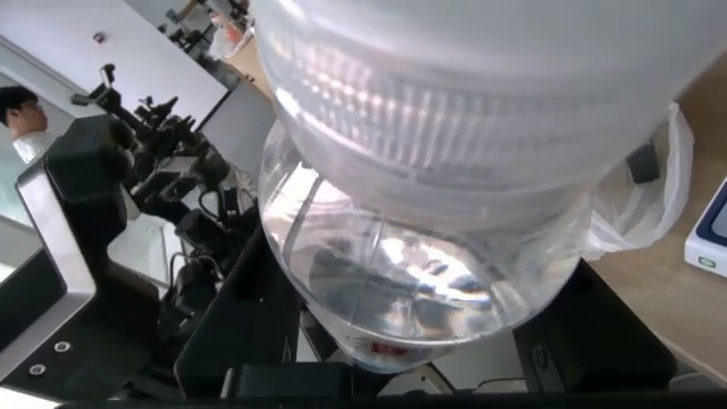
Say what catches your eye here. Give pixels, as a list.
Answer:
- large clear bottle (432,227)

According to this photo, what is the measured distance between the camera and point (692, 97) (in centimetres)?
60.4

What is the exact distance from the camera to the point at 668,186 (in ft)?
1.710

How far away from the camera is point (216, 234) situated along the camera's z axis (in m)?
0.578

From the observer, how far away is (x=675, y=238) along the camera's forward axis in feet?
1.707

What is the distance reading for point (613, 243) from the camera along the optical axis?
1.621 ft

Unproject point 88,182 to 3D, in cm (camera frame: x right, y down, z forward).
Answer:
(-11.8, -0.9, 15.7)

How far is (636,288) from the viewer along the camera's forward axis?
52.0 cm

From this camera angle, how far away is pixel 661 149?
54.5 centimetres

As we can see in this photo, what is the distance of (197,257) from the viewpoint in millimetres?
581

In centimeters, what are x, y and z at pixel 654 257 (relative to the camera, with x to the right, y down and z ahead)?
(41.7, 7.8, 52.5)
